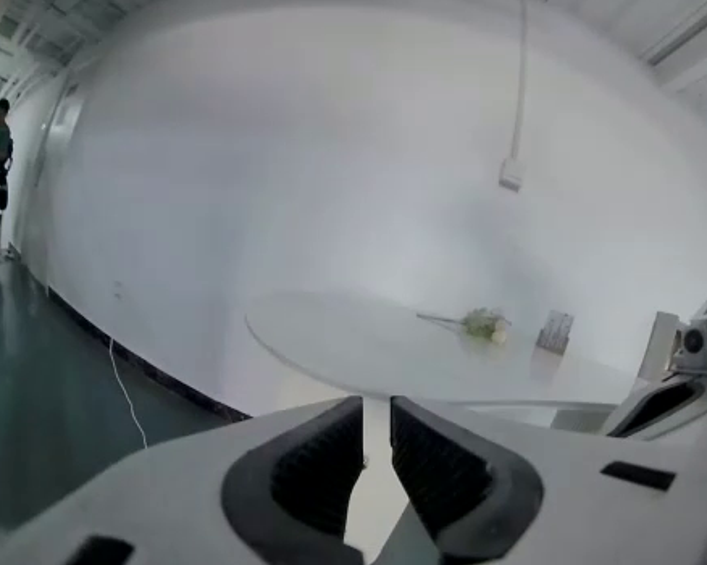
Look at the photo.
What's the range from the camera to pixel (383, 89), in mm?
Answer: Somewhere near 825 millimetres.
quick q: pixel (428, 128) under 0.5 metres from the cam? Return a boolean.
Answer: False
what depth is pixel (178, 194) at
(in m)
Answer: Estimated at 1.010 metres.
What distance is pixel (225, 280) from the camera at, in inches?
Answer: It's roughly 39.2 inches from the lens.
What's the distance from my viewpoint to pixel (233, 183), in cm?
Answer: Somewhere near 95.6 centimetres.
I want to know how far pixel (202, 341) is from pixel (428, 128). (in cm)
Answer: Estimated: 134.0 centimetres.
